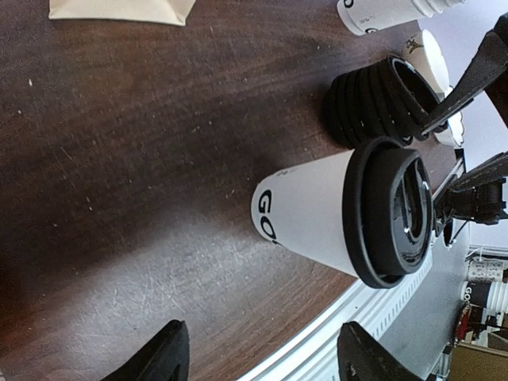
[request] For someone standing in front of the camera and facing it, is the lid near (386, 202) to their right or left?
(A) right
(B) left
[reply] (B)
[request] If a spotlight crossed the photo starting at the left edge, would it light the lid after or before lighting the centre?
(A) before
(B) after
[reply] (B)
